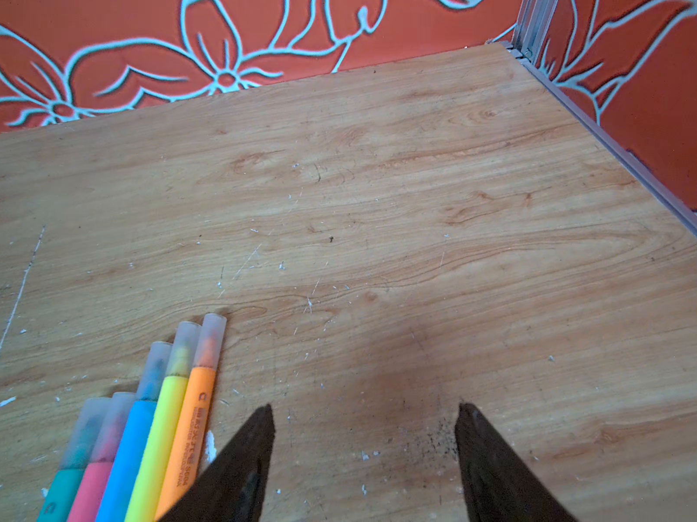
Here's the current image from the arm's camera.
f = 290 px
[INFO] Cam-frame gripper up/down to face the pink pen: down
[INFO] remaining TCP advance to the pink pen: 1.2 inches
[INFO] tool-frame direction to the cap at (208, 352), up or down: down
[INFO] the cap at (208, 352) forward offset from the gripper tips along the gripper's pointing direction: 3.5 inches
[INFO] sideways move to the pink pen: 5.9 inches left
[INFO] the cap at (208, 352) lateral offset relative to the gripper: 4.1 inches left
